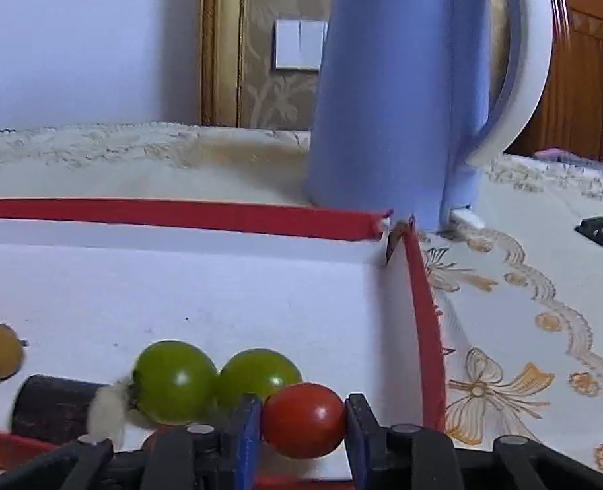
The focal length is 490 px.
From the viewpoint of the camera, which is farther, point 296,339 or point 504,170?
point 504,170

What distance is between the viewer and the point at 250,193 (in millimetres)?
420

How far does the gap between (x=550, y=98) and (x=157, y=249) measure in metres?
0.88

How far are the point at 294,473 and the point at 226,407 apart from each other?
0.04 meters

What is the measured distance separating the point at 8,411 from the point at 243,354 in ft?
0.37

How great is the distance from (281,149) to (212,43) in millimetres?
374

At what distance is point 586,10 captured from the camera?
86.6 centimetres

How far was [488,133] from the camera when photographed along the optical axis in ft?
1.03

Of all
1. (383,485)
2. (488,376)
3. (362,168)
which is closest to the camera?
(383,485)

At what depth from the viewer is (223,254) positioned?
1.007 ft

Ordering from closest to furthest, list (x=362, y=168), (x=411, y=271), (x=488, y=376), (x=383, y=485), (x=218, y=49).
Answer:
(x=383, y=485) → (x=488, y=376) → (x=411, y=271) → (x=362, y=168) → (x=218, y=49)

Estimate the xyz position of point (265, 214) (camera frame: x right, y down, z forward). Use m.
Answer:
(-0.022, -0.018, 0.301)

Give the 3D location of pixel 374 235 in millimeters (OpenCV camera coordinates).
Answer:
(44, -6, 300)

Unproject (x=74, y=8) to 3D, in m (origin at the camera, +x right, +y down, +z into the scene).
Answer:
(-0.434, -0.466, 0.808)

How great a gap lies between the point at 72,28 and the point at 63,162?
1.660 feet

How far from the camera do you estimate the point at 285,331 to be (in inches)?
9.72

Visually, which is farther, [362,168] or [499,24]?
[499,24]

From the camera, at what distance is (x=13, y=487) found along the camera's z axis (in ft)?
0.22

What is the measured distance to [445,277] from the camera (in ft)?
1.01

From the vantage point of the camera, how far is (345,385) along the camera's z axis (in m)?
0.21

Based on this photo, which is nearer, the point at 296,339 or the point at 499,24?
the point at 296,339

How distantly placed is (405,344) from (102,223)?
8.12 inches

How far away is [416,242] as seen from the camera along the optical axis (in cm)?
26.9
